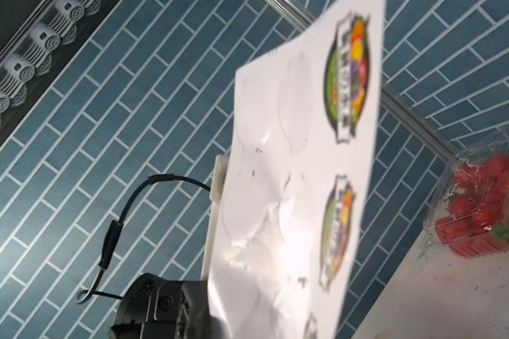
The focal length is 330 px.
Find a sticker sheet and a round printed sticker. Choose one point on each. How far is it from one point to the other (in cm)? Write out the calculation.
Sticker sheet: at (301, 95), depth ≈ 9.6 cm
Round printed sticker: at (347, 63), depth ≈ 7.5 cm
Offset across the image ≈ 1.0 cm
Depth offset = 9.6 - 7.5 = 2.1 cm
Total distance = √(offset across the image² + depth offset²) = √(1.0² + 2.1²) = 2.3 cm
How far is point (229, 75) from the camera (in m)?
0.730
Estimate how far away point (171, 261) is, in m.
0.713
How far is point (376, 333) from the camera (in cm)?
65.4
